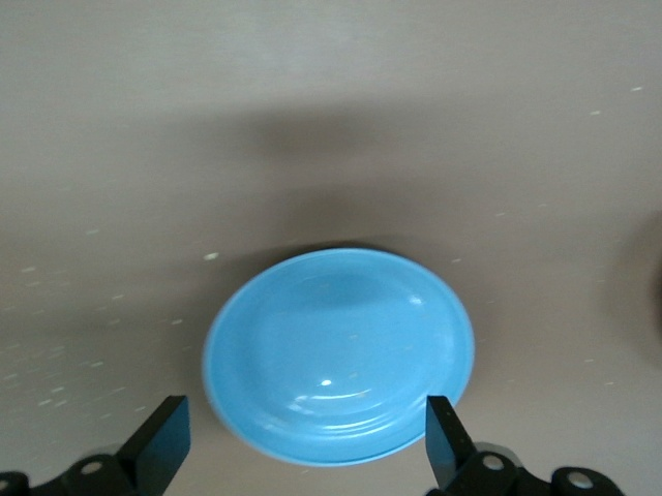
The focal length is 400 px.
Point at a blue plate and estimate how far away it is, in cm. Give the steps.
Position in the image: (327, 351)
Edge pixels: (204, 357), (473, 357)
Span in the image = 473 - 204 = 269 px
Physical span ≈ 20.2 cm
Distance = focal length · physical span / span in the image = 400 · 20.2 / 269 = 30.0 cm
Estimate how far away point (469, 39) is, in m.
0.246
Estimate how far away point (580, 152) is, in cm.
27.9
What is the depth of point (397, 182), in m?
0.276
